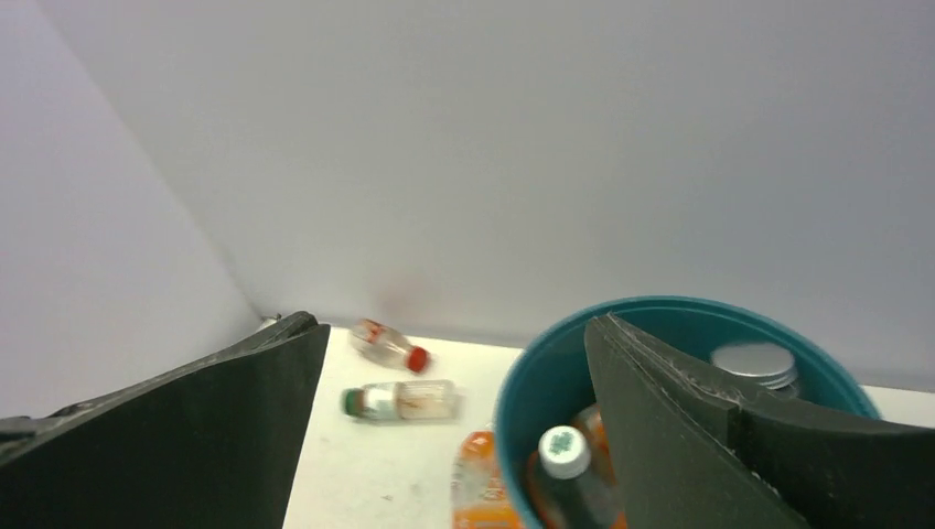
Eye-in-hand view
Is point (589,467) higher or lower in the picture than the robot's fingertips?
lower
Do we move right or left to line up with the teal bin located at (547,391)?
right
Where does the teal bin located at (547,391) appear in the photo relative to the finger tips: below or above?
below
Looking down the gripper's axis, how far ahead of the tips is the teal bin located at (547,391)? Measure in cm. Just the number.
9.9
